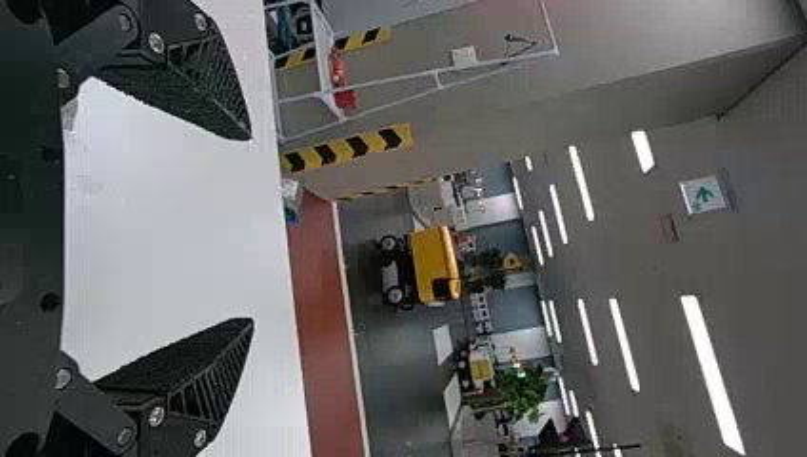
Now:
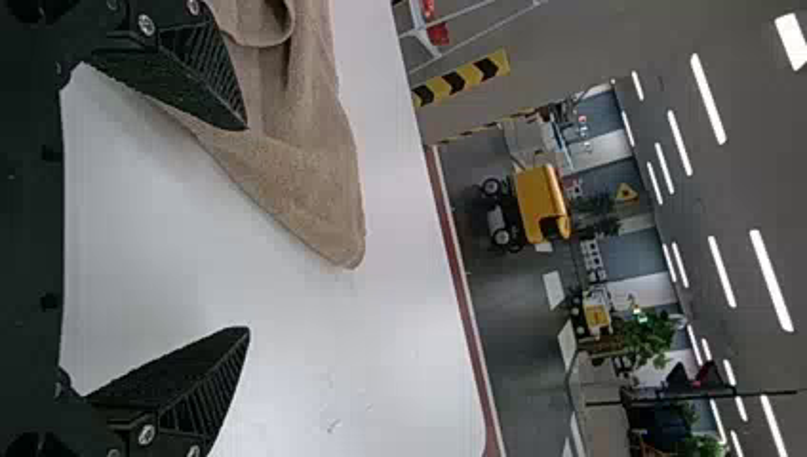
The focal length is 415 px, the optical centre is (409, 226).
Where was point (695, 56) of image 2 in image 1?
[573, 146]
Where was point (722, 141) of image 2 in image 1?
[591, 219]
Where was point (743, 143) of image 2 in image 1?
[607, 223]
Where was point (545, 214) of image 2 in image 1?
[438, 274]
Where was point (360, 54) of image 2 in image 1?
[220, 176]
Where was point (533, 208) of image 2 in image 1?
[427, 268]
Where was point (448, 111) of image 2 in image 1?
[349, 172]
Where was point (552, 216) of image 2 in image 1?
[445, 277]
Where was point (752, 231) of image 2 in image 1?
[611, 299]
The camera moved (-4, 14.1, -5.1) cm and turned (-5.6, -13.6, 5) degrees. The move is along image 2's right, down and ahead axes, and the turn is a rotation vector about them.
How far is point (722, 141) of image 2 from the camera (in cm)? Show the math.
In image 1: (591, 219)
Lens distortion: small
Corrected for the turn = (591, 219) rotated by (5.6, 13.6, -5) degrees = (724, 151)
Parallax in y = 151 - 141 = 10 px
Pixels from centre = 151 - 226 = -75 px
Depth = (focal length × move down - pixels from centre × move ahead) / parallax = (415 × 14.1 - (-75) × (-5.1)) / 10 = (5851.5 - 382.5) / 10 = 5469 / 10 = 546.9 cm
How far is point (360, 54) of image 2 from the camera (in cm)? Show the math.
In image 1: (220, 176)
Lens distortion: small
Corrected for the turn = (220, 176) rotated by (5.6, 13.6, -5) degrees = (322, 151)
Parallax in y = 151 - 54 = 97 px
Pixels from centre = 151 - 226 = -75 px
Depth = (focal length × move down - pixels from centre × move ahead) / parallax = (415 × 14.1 - (-75) × (-5.1)) / 97 = (5851.5 - 382.5) / 97 = 5469 / 97 = 56.4 cm
